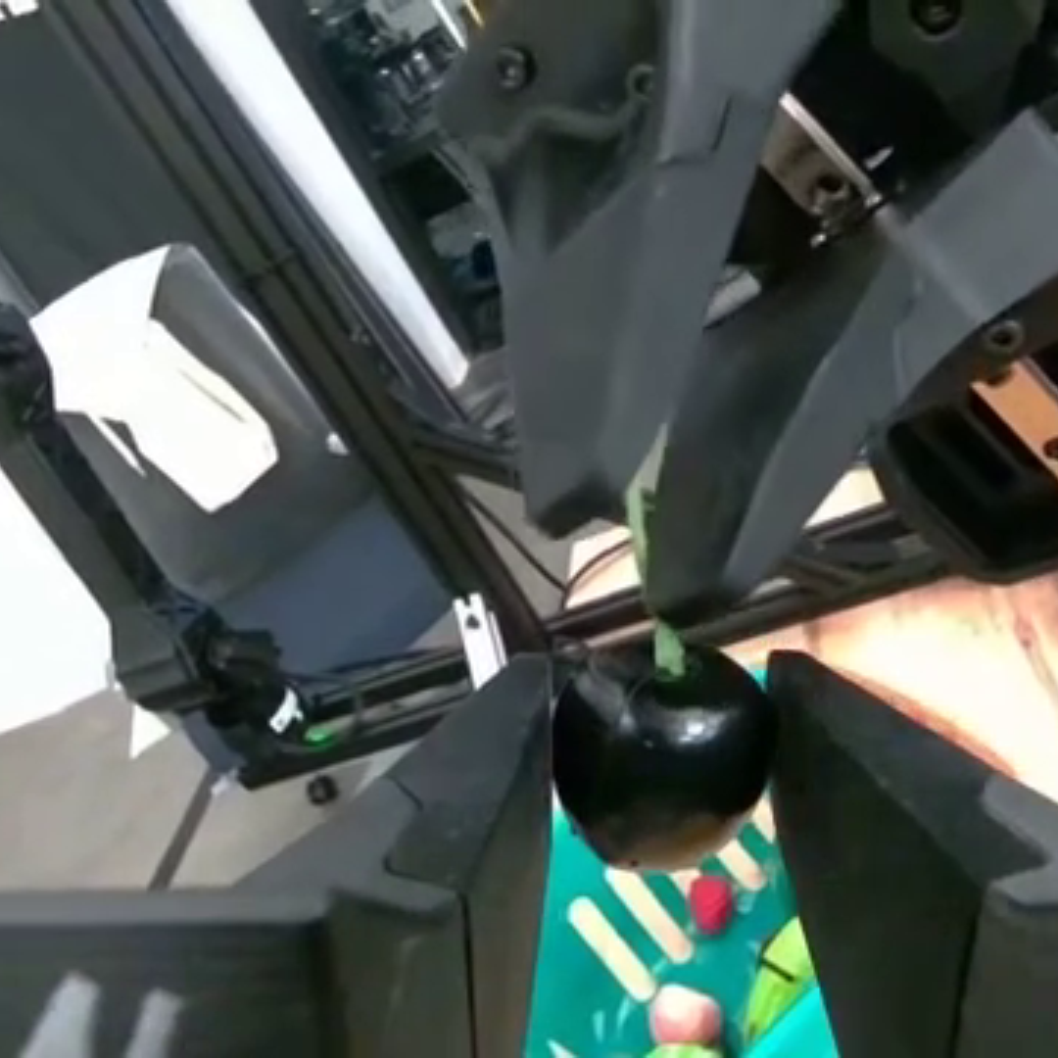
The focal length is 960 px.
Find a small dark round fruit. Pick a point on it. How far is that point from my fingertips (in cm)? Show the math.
Where the fingertips would meet: at (672, 693), depth ≈ 10.9 cm
Small dark round fruit: at (662, 739), depth ≈ 9.6 cm
Ahead = object depth - fingertip depth = 9.6 - 10.9 = -1.3 cm
Right of the fingertips ≈ -0.2 cm
Down from the fingertips ≈ 0.2 cm
Total distance = √(ahead² + right² + down²) = √((-1.3)² + (-0.2)² + 0.2²) = 1.3 cm
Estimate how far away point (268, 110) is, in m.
3.258
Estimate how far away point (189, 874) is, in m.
2.196
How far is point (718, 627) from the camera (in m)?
0.647
